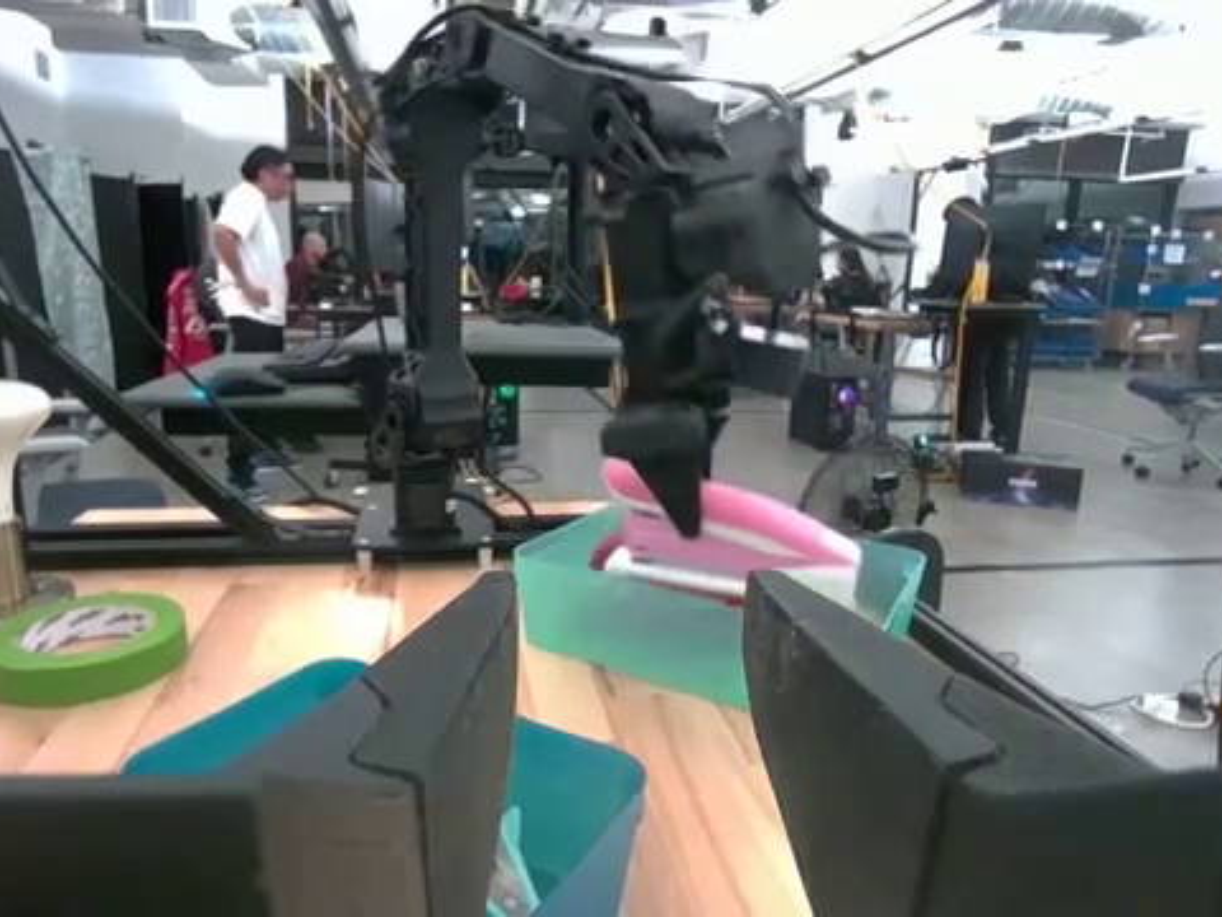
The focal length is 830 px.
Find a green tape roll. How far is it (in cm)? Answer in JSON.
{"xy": [34, 676], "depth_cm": 48.7}
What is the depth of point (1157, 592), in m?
2.892
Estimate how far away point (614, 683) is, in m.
0.538
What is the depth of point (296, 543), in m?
0.738
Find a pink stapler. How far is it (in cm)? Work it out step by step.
Pixel: (762, 536)
Opposite edges: (625, 519), (854, 572)
Span in the image = √((854 - 625)² + (572 - 519)²) = 235 px
Real span ≈ 14.8 cm
Depth = focal length × real span / span in the image = 830 × 14.8 / 235 = 52.3 cm
